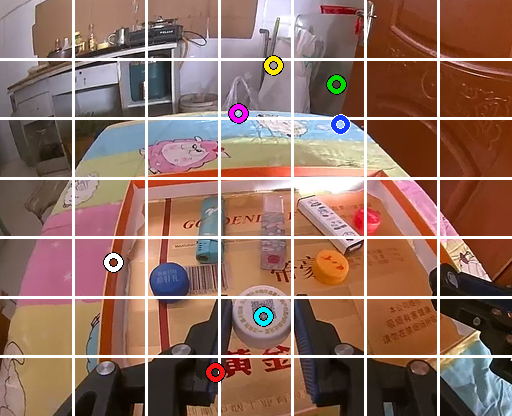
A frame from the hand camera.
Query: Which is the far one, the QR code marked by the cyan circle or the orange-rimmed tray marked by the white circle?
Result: The orange-rimmed tray.
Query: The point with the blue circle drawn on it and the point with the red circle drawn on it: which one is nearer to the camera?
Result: The point with the red circle drawn on it.
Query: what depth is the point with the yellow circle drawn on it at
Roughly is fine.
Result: 1.33 m.
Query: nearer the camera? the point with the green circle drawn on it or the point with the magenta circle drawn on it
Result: The point with the magenta circle drawn on it.
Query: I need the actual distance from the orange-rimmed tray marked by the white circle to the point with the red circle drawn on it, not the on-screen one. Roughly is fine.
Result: 0.14 m.
